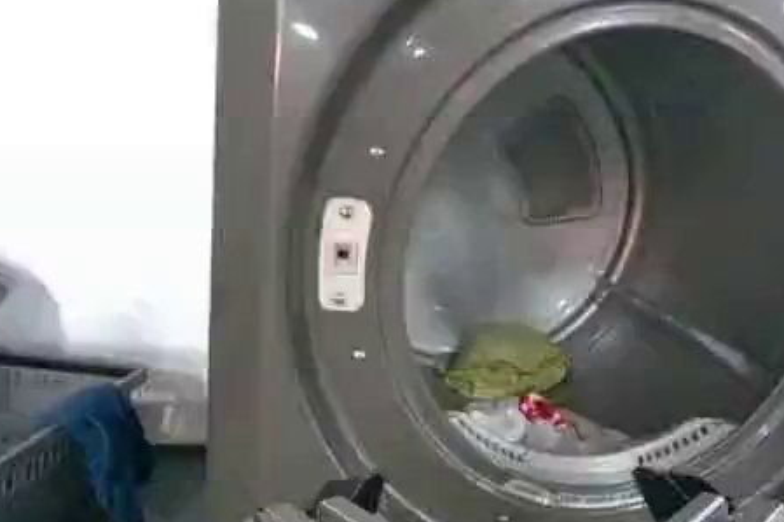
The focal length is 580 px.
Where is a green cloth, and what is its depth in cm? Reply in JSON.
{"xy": [508, 364], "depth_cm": 12.7}
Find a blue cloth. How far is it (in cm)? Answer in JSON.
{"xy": [98, 418], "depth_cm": 9.8}
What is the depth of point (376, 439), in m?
0.06
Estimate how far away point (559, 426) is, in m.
0.10
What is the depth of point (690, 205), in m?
0.12
